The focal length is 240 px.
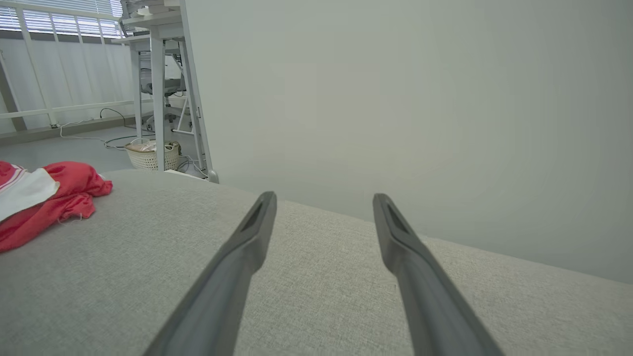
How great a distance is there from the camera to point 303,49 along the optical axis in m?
0.511

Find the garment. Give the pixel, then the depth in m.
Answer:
[46, 206], 0.301 m

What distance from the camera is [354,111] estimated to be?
50.4 cm

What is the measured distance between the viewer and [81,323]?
18.9cm

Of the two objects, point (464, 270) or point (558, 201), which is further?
point (558, 201)

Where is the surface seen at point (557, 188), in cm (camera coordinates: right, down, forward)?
(39.0, 1.8, 37.8)

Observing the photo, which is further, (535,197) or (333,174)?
(333,174)

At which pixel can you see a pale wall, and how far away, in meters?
[395,99], 0.455 meters

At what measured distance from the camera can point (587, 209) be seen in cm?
36.7

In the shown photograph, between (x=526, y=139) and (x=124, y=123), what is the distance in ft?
11.129

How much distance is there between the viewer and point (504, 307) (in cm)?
21.7

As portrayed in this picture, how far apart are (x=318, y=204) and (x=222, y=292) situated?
58.0cm

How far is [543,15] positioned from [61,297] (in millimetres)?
651

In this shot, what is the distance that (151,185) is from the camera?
0.445 meters

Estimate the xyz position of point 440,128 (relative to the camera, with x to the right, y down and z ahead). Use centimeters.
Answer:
(22.4, -8.8, 43.4)

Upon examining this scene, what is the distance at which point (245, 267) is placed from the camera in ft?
0.251

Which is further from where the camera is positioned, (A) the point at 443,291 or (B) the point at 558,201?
(B) the point at 558,201

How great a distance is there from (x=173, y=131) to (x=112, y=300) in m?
2.555

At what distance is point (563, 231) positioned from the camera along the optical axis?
1.292ft
